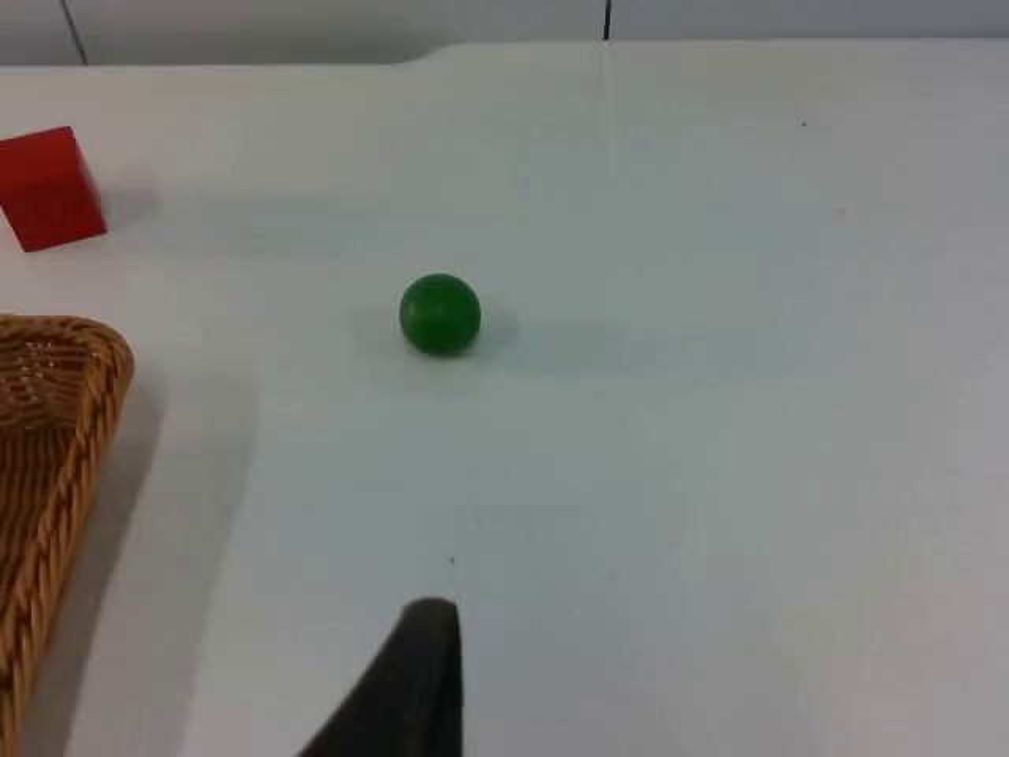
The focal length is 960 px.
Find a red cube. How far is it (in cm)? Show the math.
Pixel: (48, 188)
Edges: (32, 133), (60, 243)
Span in the image = sqrt((60 - 32)^2 + (243 - 133)^2) = 114 px
Actual span ≈ 6.6 cm
Depth = focal length * actual span / span in the image = 960 * 6.6 / 114 = 55.6 cm
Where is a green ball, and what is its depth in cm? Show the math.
Pixel: (440, 313)
Edges: (439, 273), (439, 357)
Span in the image = 357 - 273 = 84 px
Actual span ≈ 4.4 cm
Depth = focal length * actual span / span in the image = 960 * 4.4 / 84 = 50.3 cm
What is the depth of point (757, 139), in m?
0.658
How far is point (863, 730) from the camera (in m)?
0.392
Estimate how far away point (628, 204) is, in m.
0.614
